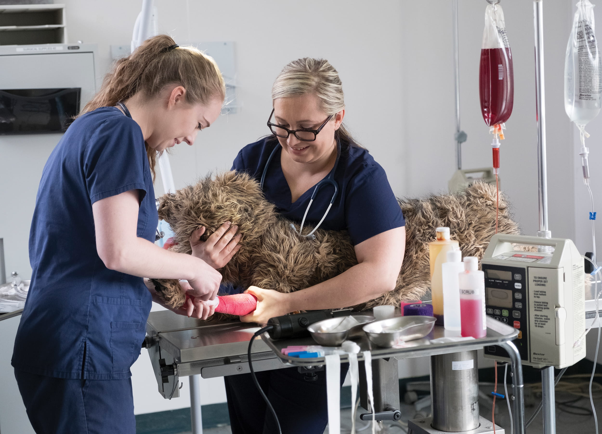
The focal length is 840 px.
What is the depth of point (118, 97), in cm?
176.8
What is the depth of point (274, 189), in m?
2.096
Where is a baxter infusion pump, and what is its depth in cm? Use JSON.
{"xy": [536, 299], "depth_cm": 176.7}
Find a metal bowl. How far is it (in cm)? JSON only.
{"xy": [398, 329], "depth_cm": 157.1}
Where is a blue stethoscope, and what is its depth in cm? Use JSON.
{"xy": [316, 190], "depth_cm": 199.6}
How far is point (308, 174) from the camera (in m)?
2.062
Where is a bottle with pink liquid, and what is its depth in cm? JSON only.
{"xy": [472, 299], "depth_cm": 161.2}
